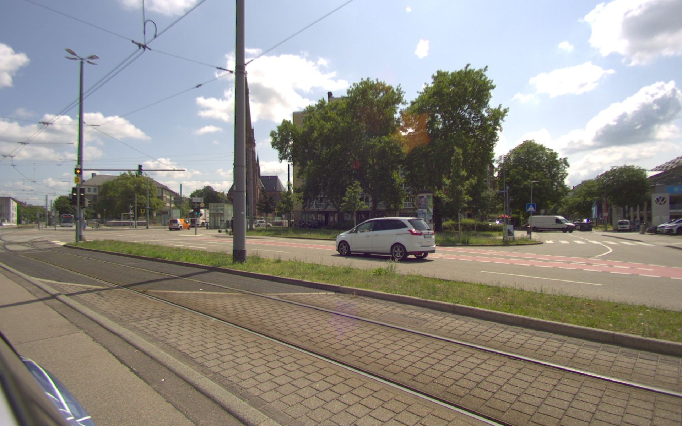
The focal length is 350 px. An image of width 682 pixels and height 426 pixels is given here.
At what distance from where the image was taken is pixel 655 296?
7.25 m

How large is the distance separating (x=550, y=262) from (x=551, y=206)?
248ft

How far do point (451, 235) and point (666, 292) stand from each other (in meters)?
6.31

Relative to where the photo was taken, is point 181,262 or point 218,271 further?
point 181,262

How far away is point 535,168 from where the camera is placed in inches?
2676

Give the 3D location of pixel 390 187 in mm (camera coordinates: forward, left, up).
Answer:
(41915, -6424, 2743)

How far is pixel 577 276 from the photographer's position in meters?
9.95

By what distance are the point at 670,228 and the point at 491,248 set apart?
2641 cm

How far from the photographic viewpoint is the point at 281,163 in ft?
176

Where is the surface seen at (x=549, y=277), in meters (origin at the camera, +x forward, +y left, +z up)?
(9.75, -5.88, -1.74)

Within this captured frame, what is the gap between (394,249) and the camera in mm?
13410

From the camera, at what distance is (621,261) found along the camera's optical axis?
563 inches

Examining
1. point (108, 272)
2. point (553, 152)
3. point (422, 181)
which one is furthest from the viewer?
point (553, 152)

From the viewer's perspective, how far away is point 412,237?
42.3 ft

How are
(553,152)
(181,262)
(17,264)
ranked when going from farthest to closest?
1. (553,152)
2. (17,264)
3. (181,262)

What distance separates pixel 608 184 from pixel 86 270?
7455 centimetres

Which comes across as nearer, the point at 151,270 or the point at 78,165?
the point at 151,270

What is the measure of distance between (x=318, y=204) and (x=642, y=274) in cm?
6069

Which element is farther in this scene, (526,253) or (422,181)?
(422,181)

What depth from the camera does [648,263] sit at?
1368 cm

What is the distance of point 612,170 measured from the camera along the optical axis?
2407 inches

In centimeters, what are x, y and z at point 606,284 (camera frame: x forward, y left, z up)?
(878, -671, -174)

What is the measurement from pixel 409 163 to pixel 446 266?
2878 cm
